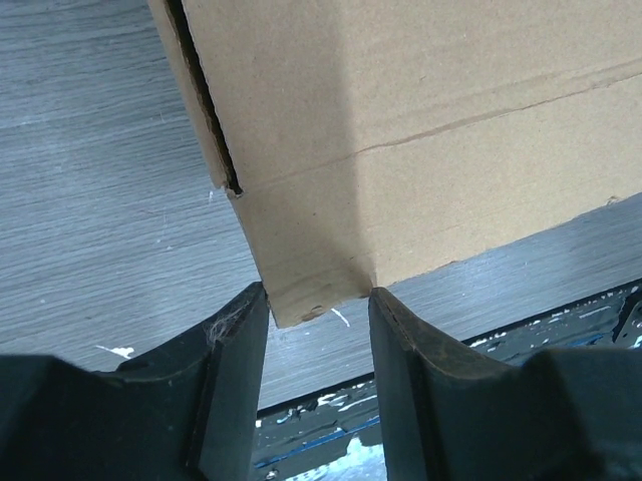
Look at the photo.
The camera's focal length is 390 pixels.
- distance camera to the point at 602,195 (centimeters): 15.5
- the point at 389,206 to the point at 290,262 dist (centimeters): 3.7
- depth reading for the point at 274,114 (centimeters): 10.5
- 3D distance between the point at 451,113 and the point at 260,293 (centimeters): 8.3
